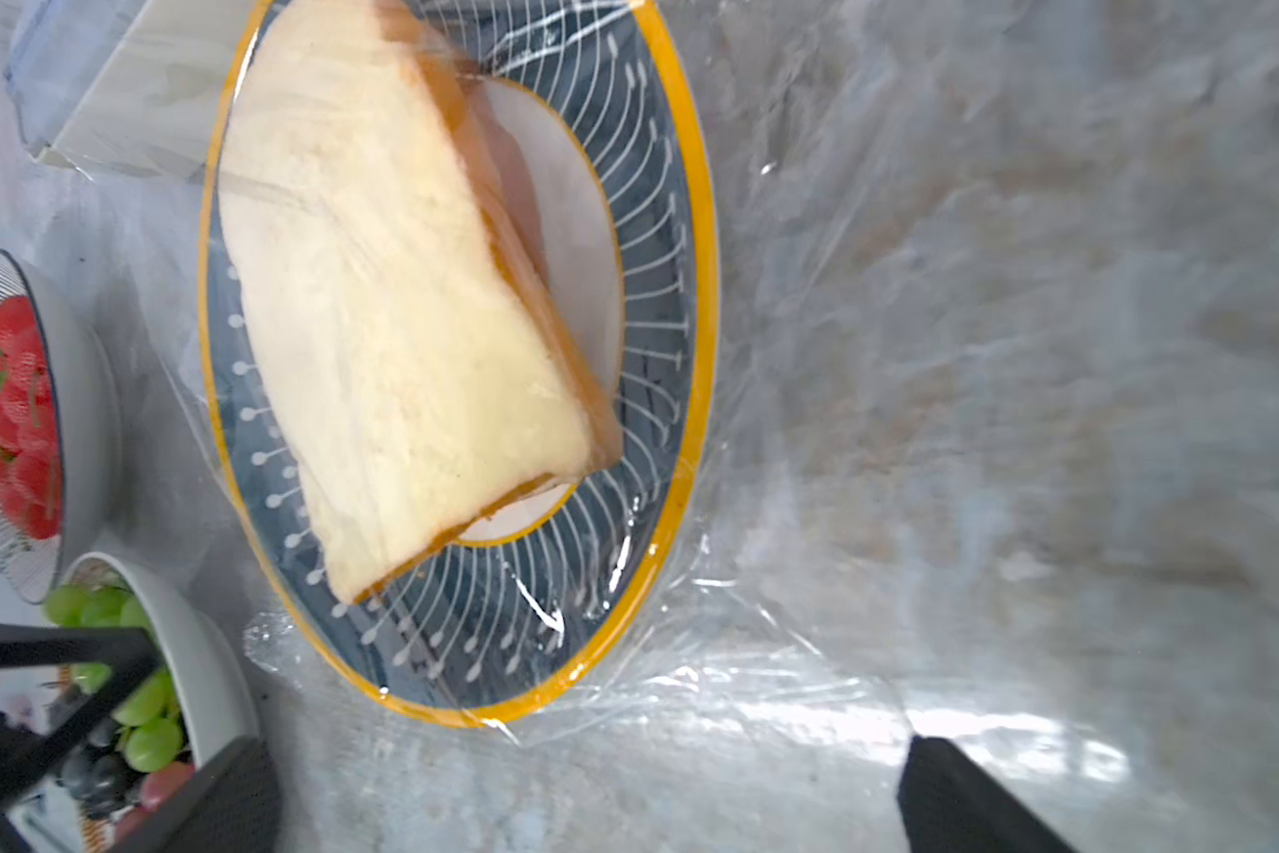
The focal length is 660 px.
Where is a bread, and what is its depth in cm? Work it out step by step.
Pixel: (437, 399)
Endpoints: (273, 20), (479, 515)
Span in the image = √((479 − 273)² + (515 − 20)²) = 536 px
True span ≈ 14.6 cm
Depth = focal length × true span / span in the image = 660 × 14.6 / 536 = 18.0 cm
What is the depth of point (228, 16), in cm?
21.4
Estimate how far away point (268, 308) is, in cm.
20.5
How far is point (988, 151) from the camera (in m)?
0.13
